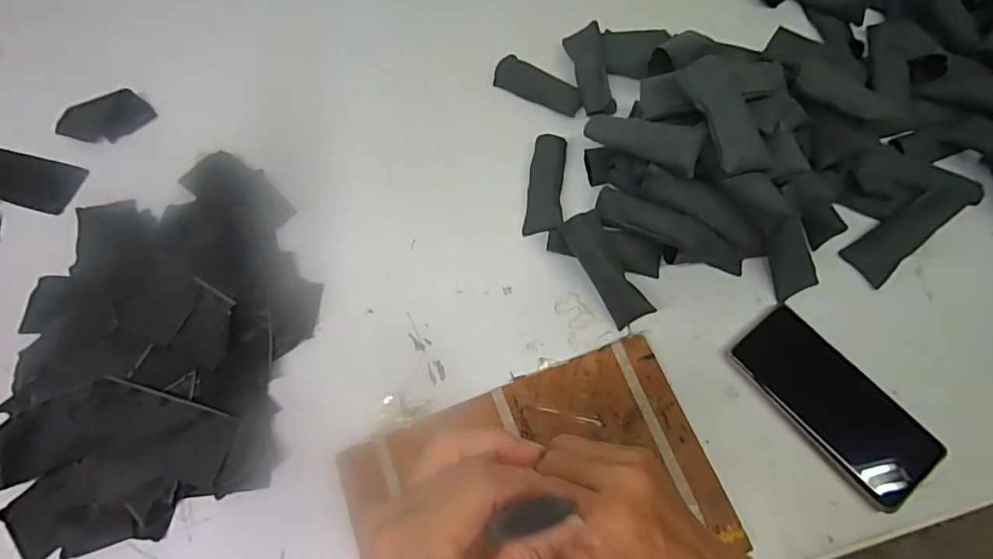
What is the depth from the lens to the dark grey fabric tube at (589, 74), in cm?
52.9
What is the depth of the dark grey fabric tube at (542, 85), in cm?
53.7
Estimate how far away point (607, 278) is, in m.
0.419
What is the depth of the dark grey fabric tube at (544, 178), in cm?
48.3
